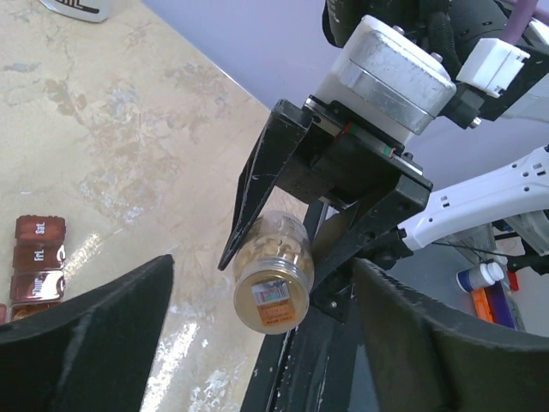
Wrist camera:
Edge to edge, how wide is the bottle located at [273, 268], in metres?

Probably around 0.05 metres.

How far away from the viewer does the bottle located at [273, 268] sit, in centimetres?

Roughly 17 centimetres.

